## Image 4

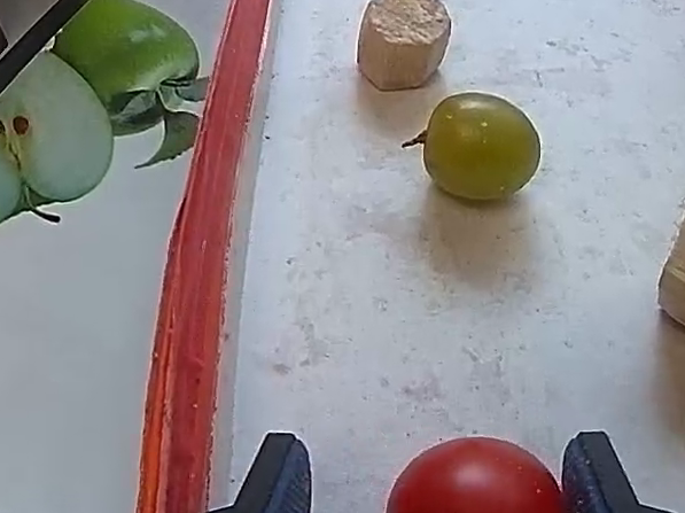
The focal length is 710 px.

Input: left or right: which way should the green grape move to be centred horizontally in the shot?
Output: left
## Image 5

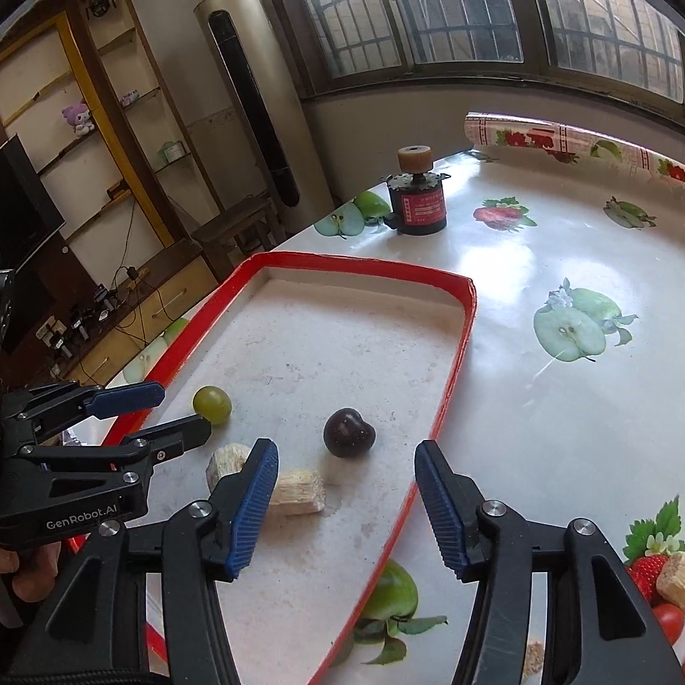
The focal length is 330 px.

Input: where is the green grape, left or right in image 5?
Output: left
